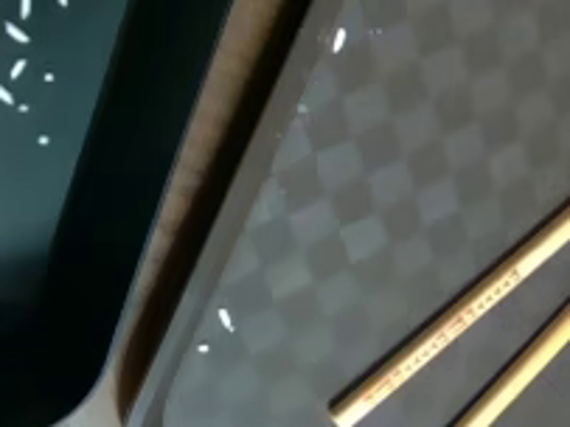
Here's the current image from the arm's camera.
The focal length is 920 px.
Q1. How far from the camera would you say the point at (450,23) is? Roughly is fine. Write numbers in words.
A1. Twenty-five centimetres.

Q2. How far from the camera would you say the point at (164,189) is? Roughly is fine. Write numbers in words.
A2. Twenty centimetres.

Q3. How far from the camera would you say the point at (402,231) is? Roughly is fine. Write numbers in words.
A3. Twenty-seven centimetres.

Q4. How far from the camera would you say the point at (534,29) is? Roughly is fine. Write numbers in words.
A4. Twenty-seven centimetres.

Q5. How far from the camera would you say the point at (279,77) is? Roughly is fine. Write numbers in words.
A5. Twenty-three centimetres.

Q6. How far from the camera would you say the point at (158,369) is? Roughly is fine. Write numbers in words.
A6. Twenty-five centimetres.

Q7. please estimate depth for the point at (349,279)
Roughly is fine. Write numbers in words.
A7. Twenty-seven centimetres.

